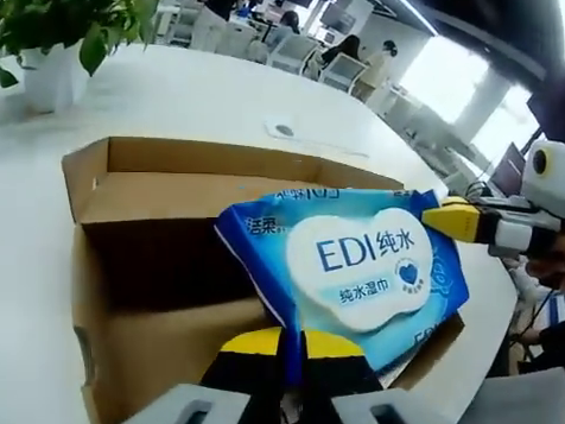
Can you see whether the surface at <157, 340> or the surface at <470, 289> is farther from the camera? The surface at <470, 289>.
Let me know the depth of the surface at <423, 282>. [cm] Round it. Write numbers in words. Fourteen centimetres.
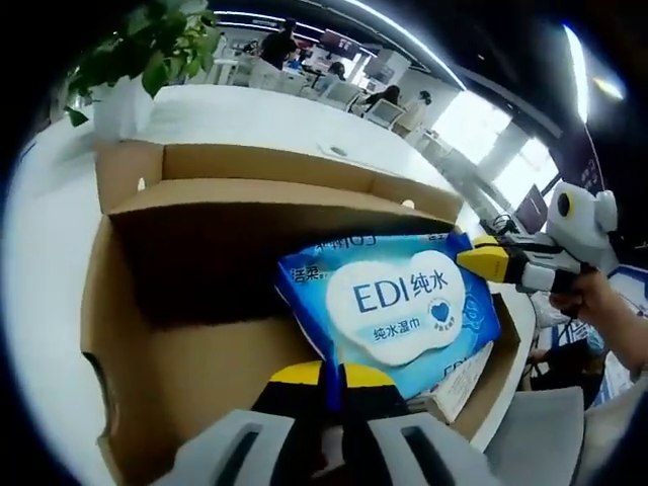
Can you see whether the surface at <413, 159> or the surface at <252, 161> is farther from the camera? The surface at <413, 159>.
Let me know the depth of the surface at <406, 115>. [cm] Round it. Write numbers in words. Two hundred fifty-nine centimetres.
